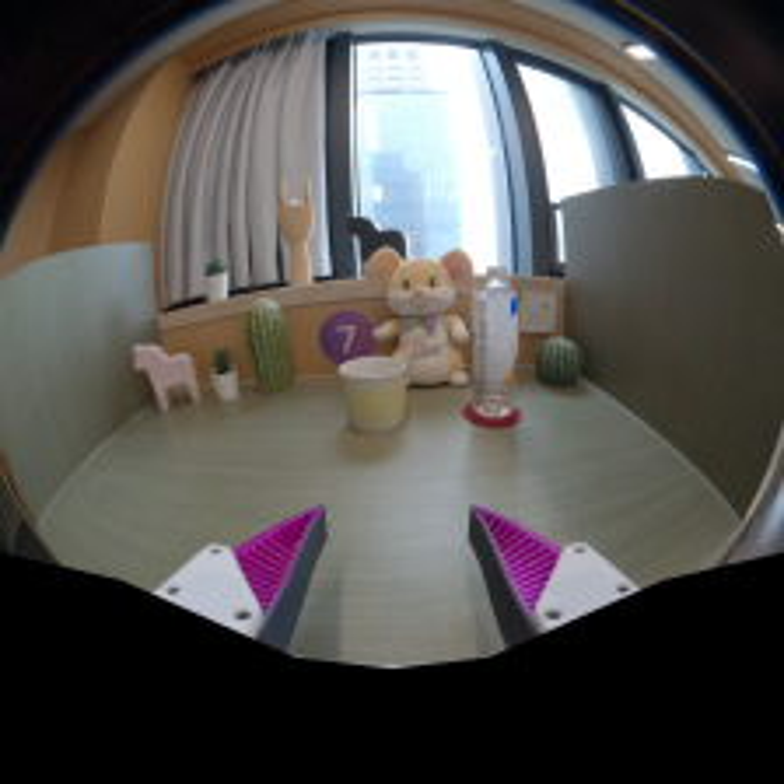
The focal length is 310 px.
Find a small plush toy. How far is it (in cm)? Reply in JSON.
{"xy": [418, 288], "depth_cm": 49.3}
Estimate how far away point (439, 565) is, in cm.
21.6
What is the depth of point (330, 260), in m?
1.029
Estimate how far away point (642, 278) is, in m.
0.335
